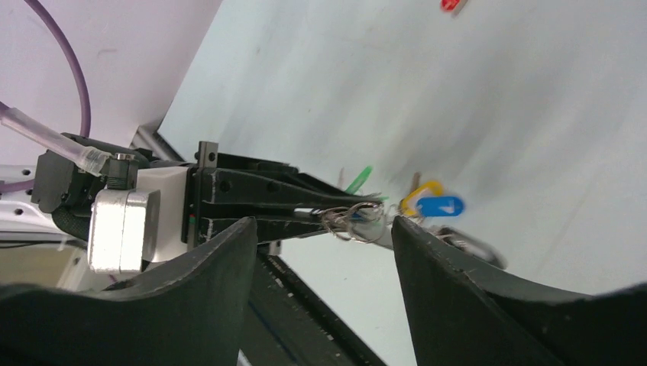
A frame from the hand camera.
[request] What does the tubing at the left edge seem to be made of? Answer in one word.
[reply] Plastic
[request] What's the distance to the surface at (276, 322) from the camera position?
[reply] about 43.8 cm
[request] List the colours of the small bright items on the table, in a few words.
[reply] Yellow, blue, green, red
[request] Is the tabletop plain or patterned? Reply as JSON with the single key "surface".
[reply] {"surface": "plain"}
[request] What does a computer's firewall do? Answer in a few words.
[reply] Filters network traffic
